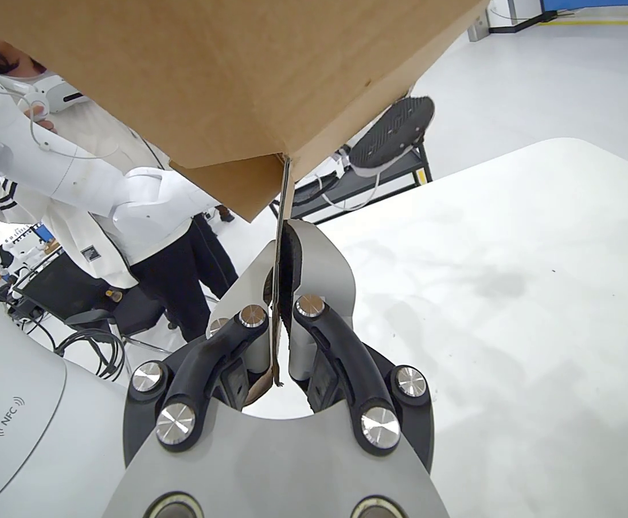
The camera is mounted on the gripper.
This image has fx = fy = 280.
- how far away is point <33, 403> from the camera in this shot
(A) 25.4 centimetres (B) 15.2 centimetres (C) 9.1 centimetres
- A
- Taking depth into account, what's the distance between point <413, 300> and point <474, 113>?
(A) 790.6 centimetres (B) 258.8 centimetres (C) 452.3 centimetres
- B
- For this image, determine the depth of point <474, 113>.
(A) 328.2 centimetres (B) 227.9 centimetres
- B
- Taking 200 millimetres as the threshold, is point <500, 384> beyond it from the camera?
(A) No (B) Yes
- B
